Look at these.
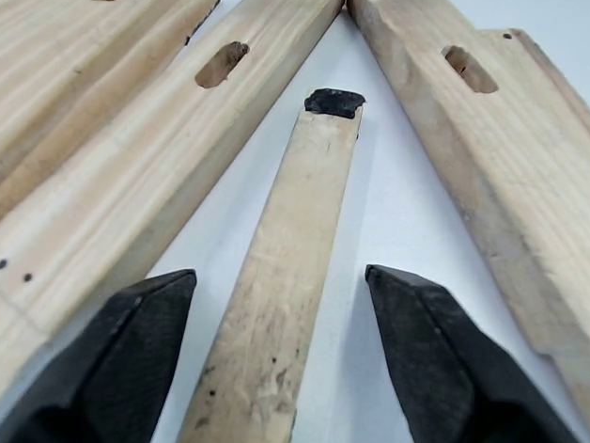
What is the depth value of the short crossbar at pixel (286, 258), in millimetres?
93 millimetres
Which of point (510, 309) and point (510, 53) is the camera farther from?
point (510, 53)
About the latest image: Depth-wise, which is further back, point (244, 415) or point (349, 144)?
point (349, 144)
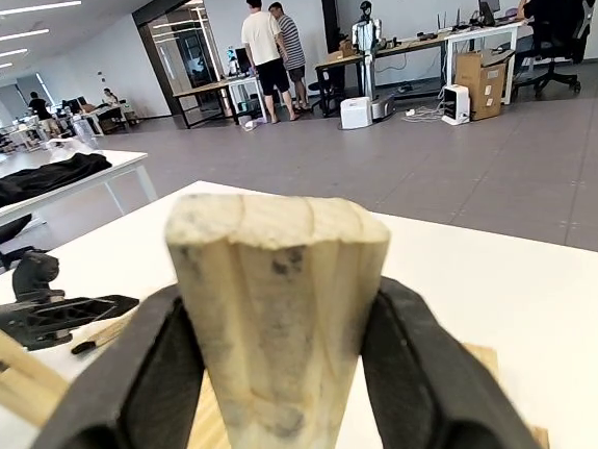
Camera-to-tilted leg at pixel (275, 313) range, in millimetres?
68 millimetres
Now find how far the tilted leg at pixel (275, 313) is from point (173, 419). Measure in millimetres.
32 millimetres
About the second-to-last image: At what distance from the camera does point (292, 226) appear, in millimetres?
100 millimetres
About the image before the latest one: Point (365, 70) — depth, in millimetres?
167 millimetres
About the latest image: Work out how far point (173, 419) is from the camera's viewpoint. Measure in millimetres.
65 millimetres
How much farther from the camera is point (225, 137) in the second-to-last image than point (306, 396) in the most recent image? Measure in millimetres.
34 millimetres
